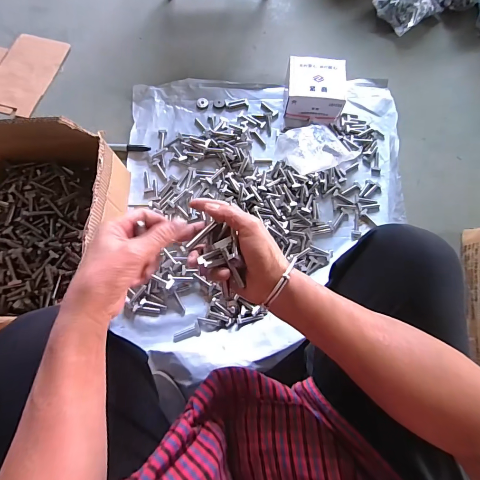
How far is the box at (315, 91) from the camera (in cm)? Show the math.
Endpoints: (315, 57), (315, 123)
Physical size ≈ 17.4 cm
Size in pixels = 123 − 57 = 66 px
Focal length ≈ 320 px
Distance = focal length × physical size / size in pixels = 320 × 17.4 / 66 = 84.4 cm
